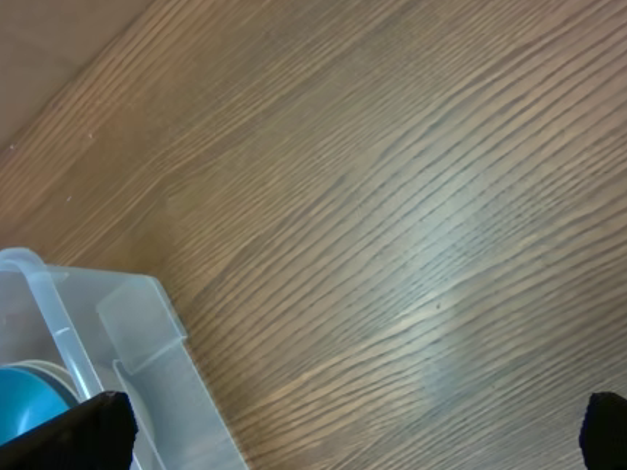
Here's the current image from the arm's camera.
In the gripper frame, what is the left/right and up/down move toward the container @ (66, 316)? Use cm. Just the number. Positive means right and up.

-18.6, -9.6

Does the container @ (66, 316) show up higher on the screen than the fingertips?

yes

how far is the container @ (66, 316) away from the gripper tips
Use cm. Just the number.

27.9

